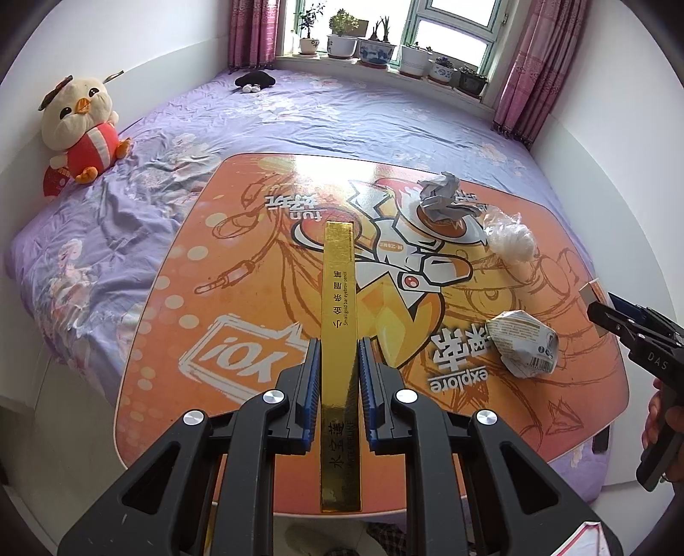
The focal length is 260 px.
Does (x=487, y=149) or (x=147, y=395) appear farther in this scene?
(x=487, y=149)

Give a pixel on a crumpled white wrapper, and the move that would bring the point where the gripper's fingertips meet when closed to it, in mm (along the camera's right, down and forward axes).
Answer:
(524, 349), offset (145, 18, 35)

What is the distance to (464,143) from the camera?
1064mm

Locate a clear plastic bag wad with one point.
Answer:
[511,240]

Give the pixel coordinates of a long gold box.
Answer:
(339, 308)

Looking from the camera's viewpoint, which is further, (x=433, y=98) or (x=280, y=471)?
(x=433, y=98)

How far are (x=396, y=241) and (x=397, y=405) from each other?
19.5cm

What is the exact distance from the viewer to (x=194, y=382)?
149mm

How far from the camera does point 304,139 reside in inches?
32.99

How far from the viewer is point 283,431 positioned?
67 mm

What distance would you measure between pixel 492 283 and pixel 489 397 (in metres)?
0.117

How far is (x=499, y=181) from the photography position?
2.988ft

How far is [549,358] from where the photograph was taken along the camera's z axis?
157 millimetres

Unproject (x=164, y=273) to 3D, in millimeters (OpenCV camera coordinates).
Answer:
(-155, -7, 194)

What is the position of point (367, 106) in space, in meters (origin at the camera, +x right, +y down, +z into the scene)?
(0.133, -0.895, 1.119)

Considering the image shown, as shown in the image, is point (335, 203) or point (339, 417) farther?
point (335, 203)

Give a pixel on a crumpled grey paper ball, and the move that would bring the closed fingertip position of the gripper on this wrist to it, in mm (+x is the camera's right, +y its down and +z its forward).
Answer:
[440,197], offset (103, -122, 116)

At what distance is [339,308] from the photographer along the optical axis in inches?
4.98

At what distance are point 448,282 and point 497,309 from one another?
5.7cm

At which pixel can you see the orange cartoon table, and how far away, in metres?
[265,205], 0.258 metres

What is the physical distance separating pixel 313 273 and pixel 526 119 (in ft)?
5.819

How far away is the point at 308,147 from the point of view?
31.83 inches

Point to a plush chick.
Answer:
(81, 128)
